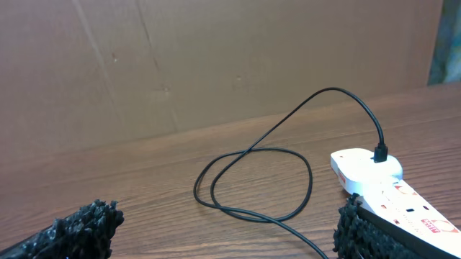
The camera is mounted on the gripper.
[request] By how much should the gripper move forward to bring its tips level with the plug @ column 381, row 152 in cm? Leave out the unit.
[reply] 17.8
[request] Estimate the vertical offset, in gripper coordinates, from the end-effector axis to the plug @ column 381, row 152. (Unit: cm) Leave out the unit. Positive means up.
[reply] -7.5
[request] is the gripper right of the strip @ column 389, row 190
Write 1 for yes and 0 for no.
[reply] 0
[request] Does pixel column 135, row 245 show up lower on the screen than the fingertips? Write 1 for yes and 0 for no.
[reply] 1
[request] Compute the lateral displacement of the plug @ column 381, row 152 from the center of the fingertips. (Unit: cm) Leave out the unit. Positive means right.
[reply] 18.8
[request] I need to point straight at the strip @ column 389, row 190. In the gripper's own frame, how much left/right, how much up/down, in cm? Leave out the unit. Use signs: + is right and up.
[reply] 19.7, -11.6
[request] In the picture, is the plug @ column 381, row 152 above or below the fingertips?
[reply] above
